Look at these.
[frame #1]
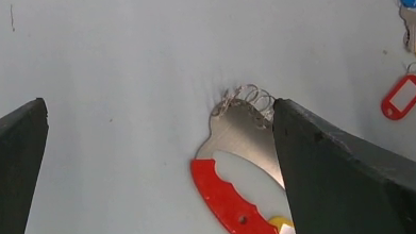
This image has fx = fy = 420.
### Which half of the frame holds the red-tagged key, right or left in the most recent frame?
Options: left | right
right

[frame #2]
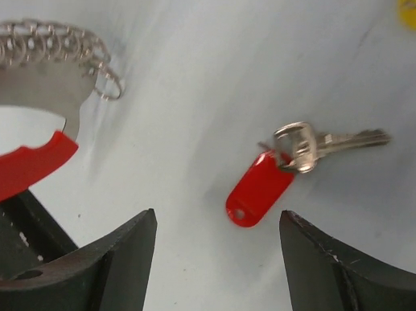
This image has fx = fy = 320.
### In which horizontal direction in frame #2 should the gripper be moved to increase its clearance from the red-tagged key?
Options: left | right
right

